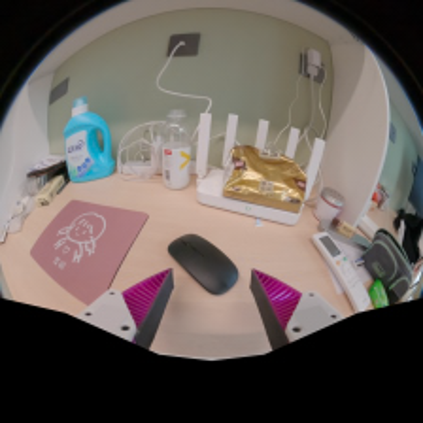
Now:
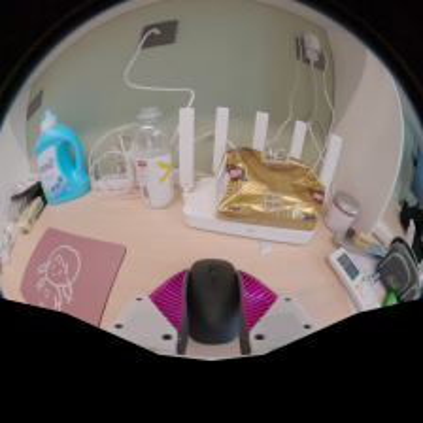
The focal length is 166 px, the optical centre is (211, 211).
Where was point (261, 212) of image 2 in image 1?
[256, 193]
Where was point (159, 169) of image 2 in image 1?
[181, 157]
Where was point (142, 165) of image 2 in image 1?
[167, 153]
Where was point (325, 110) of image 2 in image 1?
[321, 120]
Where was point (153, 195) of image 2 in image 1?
[174, 178]
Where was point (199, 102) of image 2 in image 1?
[215, 109]
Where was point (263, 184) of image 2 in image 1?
[259, 173]
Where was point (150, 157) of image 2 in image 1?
[174, 148]
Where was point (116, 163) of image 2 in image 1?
[140, 152]
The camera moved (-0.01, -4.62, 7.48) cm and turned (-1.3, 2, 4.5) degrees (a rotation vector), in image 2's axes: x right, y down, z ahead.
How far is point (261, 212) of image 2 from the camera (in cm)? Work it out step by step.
Match in image 1: (256, 193)
Lens distortion: small
Without the rotation = (256, 193) rotated by (1.3, -2, -4.5) degrees = (248, 186)
Shift in y = 186 - 212 = -26 px
Pixels from centre = 186 - 211 = -25 px
Depth = (focal length * move down - pixels from centre * move ahead) / shift = (166 * (-4.62) - (-25) * 7.48) / (-26) = (-766.92 - (-187)) / (-26) = -579.92 / (-26) = 22.3 cm
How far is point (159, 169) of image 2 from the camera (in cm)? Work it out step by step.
Match in image 1: (181, 157)
Lens distortion: small
Without the rotation = (181, 157) rotated by (1.3, -2, -4.5) degrees = (170, 155)
Shift in y = 155 - 169 = -14 px
Pixels from centre = 155 - 211 = -56 px
Depth = (focal length * move down - pixels from centre * move ahead) / shift = (166 * (-4.62) - (-56) * 7.48) / (-14) = (-766.92 - (-418.88)) / (-14) = -348.04 / (-14) = 24.9 cm
